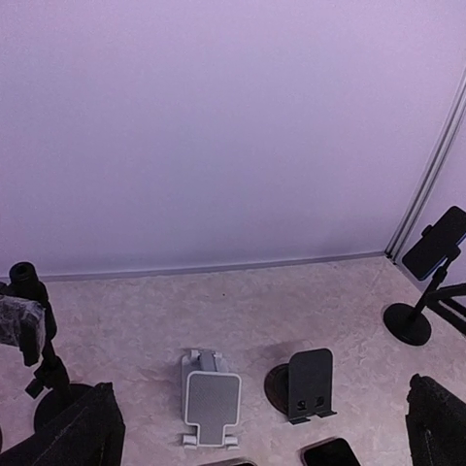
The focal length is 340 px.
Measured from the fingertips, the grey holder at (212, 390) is 31.4 cm away.
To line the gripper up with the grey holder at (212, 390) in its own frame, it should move 5.6 cm to the left and 24.2 cm down.
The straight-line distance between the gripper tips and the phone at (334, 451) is 38.1 cm.
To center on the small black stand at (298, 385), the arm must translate right.
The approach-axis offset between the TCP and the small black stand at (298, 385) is 22.6 cm.
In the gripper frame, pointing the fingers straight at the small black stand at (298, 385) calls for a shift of 5.2 cm to the right and 27.6 cm down.
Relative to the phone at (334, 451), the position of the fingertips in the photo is higher.
